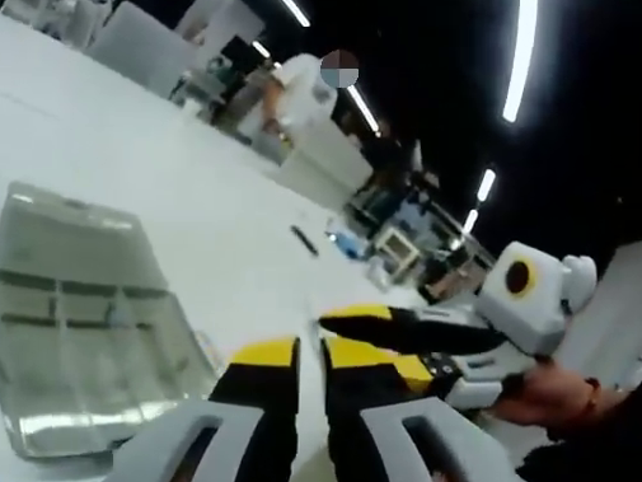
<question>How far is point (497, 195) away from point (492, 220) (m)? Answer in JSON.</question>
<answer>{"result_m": 0.82}</answer>
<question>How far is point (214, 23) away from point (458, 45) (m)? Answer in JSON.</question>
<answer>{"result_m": 3.70}</answer>
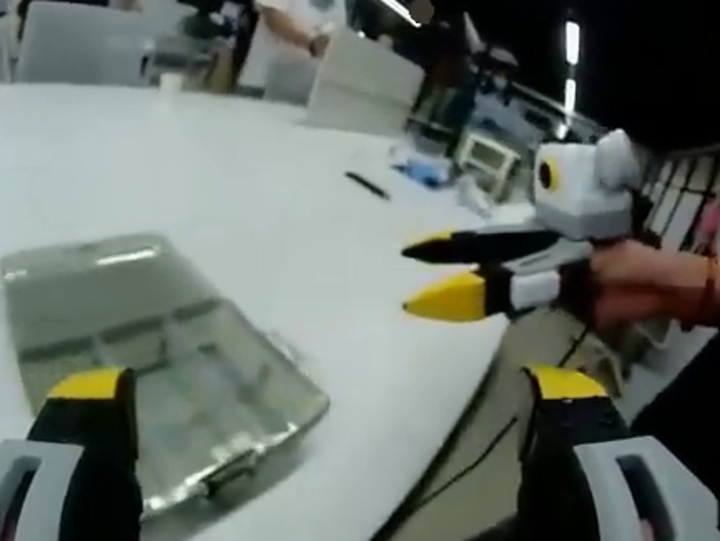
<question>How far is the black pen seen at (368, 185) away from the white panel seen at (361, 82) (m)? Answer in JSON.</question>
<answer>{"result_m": 0.67}</answer>
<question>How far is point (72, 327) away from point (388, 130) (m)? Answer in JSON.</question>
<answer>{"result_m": 1.54}</answer>
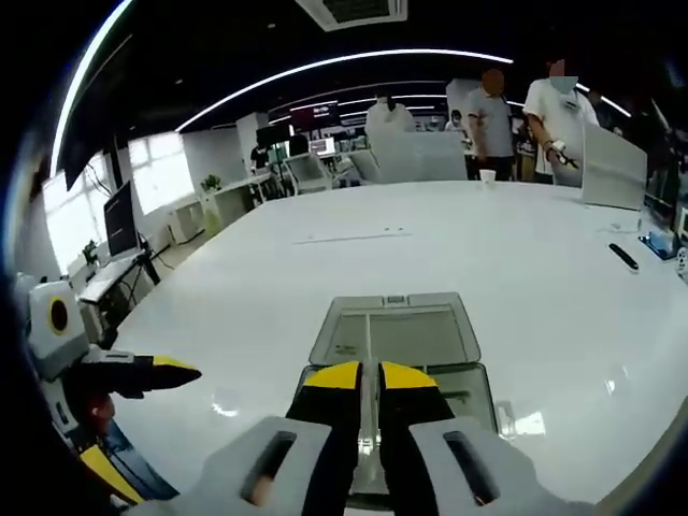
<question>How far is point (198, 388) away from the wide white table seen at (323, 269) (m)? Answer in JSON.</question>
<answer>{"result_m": 0.31}</answer>
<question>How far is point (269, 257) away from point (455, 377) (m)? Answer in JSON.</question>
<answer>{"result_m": 0.48}</answer>
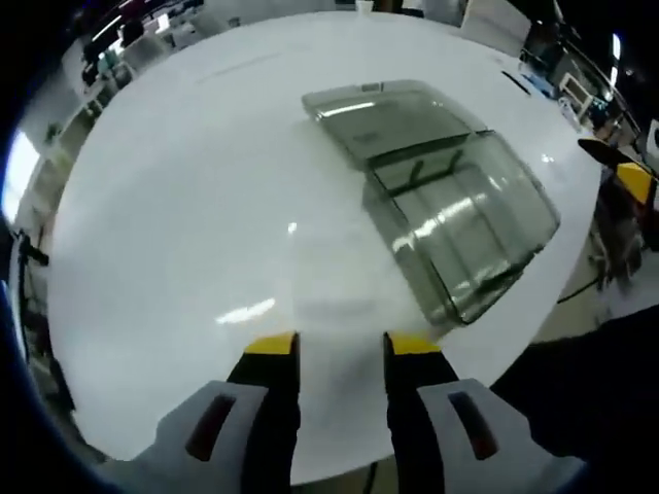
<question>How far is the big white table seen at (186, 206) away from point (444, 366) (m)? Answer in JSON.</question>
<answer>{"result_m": 0.23}</answer>
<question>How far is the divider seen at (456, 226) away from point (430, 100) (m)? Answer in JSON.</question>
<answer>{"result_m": 0.17}</answer>
